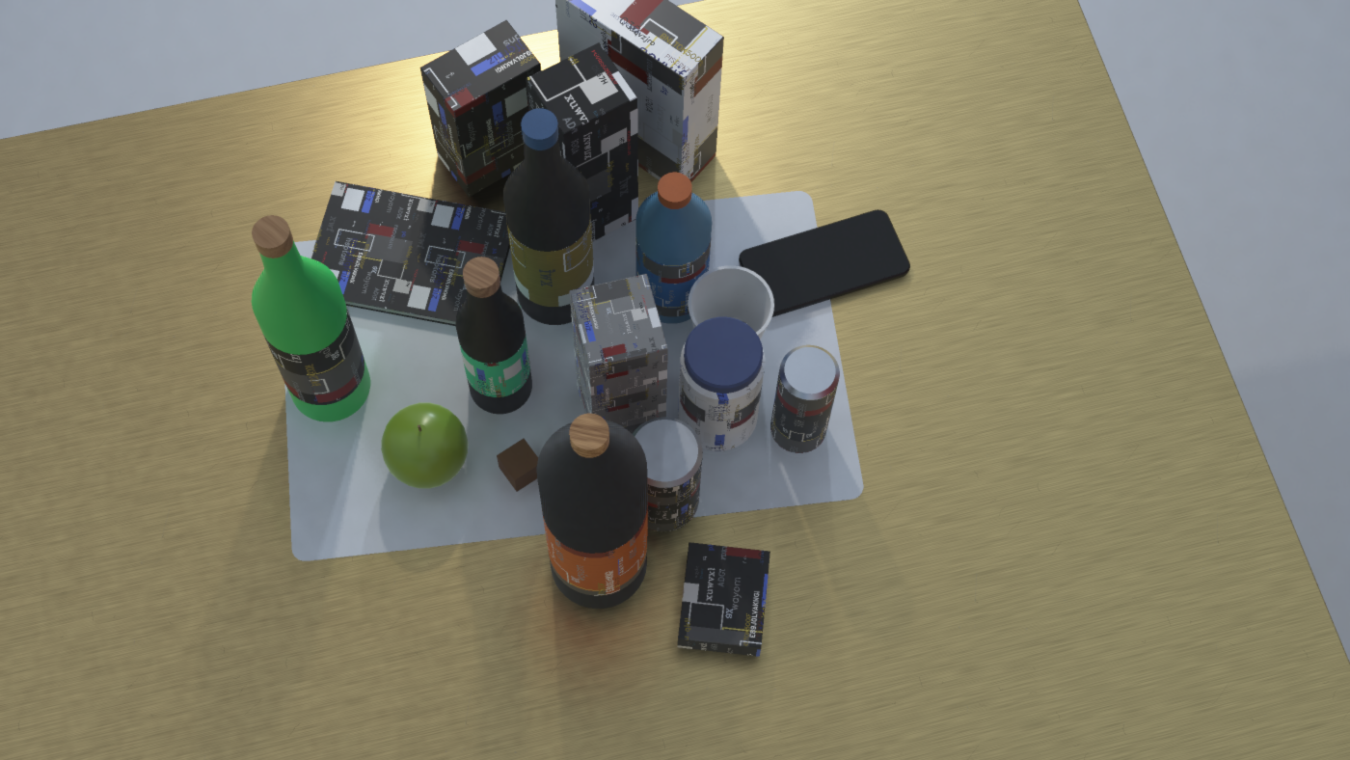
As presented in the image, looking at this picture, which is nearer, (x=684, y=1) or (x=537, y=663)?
(x=537, y=663)

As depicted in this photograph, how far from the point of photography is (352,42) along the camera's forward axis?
2.70 m

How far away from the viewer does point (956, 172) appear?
71.82 inches

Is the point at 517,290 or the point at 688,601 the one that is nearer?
the point at 688,601

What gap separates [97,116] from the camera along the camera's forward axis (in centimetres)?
264.0

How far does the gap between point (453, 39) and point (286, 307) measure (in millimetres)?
1277

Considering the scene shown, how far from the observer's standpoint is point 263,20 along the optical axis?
2.71 metres

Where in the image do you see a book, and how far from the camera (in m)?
[406, 250], 1.764 m

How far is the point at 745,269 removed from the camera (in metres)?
1.68

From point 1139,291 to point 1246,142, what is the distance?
3.265 feet

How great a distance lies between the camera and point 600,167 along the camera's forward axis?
65.57 inches

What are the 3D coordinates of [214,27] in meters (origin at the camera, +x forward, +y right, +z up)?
(2.707, -0.689, 0.528)

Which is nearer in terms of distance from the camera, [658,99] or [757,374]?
[757,374]

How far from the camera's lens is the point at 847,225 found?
1787 millimetres

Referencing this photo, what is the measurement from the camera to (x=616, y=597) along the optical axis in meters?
1.61

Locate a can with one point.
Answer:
(804, 398)

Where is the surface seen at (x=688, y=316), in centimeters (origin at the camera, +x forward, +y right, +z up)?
(174.4, 1.3, 6.1)

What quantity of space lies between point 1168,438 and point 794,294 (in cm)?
38.0

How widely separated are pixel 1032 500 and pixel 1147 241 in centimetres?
30.6
